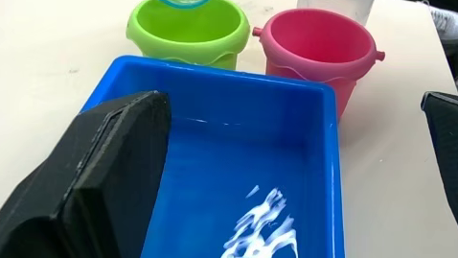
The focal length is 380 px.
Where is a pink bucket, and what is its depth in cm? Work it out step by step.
Location: (310, 44)
Edges: (268, 22), (360, 77)
Apparent size = √((360 - 268)² + (77 - 22)²) = 107 px
Real size ≈ 10.1 cm
Depth = focal length × real size / apparent size = 380 × 10.1 / 107 = 35.9 cm
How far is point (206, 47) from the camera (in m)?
0.326
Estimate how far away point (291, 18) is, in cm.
37.6
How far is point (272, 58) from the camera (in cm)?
33.2
